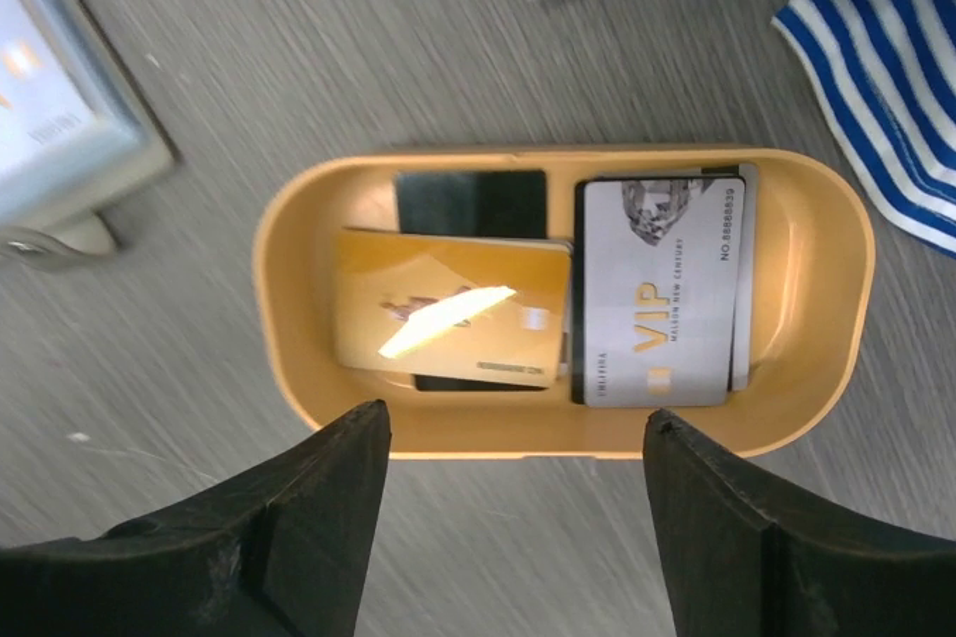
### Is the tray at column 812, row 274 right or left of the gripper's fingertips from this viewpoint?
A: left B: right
B

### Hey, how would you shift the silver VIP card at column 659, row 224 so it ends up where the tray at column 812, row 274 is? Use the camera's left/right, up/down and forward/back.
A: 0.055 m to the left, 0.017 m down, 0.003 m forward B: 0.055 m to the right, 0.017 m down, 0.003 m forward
B

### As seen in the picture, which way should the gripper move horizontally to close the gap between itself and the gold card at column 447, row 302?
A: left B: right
A

